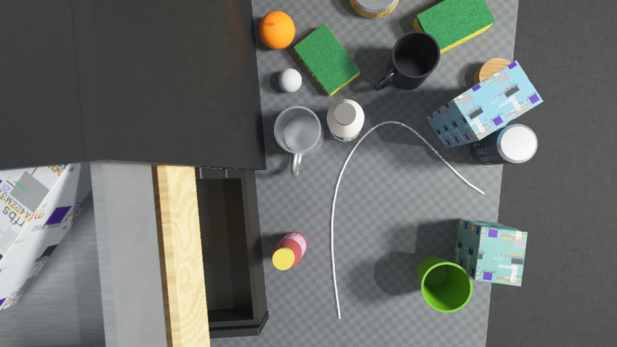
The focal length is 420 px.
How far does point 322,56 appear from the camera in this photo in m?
0.70

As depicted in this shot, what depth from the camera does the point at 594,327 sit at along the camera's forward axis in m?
1.34

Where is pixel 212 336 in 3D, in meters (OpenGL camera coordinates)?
(-0.146, -0.248, -0.643)

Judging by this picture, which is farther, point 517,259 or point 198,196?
point 198,196

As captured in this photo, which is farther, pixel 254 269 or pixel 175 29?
pixel 254 269

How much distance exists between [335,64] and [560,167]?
1.02 m

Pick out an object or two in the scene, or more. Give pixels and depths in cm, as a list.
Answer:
- bottle (345,120): 58.1 cm
- sponge (326,60): 69.9 cm
- mug (411,60): 70.7 cm

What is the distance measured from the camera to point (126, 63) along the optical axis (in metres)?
0.28

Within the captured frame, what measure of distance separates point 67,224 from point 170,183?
0.09 meters

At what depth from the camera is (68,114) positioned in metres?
0.24

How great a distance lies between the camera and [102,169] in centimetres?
27.1

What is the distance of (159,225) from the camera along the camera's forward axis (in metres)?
0.43

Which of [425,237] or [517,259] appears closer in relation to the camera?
[517,259]

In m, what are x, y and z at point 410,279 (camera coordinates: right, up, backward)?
(0.171, -0.179, -0.710)

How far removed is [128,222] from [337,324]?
51.1 centimetres

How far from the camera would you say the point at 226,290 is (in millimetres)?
723

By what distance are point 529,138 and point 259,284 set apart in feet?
1.48

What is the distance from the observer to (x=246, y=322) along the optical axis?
2.146 ft
